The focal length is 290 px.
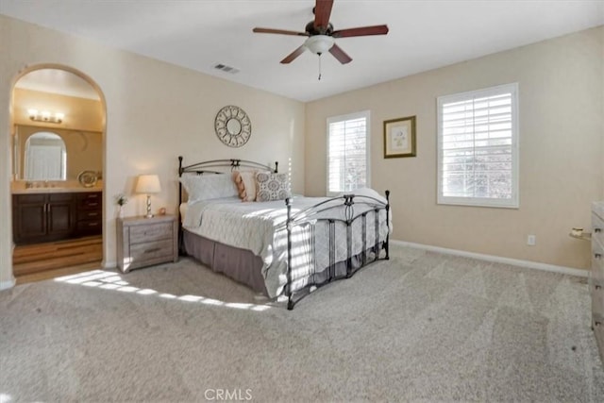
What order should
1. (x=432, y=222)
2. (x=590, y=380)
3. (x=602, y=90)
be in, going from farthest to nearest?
1. (x=432, y=222)
2. (x=602, y=90)
3. (x=590, y=380)

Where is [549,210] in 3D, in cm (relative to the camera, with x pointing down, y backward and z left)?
(11, -346, -300)

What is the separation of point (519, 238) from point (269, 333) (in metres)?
3.45

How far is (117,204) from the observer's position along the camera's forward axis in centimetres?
367

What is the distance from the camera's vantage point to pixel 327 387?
1.56 metres

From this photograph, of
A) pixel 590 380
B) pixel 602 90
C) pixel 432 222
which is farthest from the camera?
pixel 432 222

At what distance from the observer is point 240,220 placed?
9.59 feet

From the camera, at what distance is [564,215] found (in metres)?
3.37

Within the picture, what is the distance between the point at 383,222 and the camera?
12.9 ft

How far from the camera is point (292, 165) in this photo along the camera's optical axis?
19.4ft

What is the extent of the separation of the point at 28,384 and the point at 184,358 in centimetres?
80

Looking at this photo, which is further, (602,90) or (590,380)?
(602,90)

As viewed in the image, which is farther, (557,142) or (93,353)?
(557,142)

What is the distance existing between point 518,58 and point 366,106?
86.0 inches

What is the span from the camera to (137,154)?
151 inches

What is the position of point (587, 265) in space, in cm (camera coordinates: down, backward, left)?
(73, -326, -325)

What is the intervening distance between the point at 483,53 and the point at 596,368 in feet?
12.1

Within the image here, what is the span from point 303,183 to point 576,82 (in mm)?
4379

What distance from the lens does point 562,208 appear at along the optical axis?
11.1ft

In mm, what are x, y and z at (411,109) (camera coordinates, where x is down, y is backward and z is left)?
(-1476, -4559, -1754)

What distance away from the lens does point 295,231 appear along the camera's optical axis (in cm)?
260

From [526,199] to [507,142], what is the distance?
75 cm

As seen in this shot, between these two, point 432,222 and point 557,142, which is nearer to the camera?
point 557,142
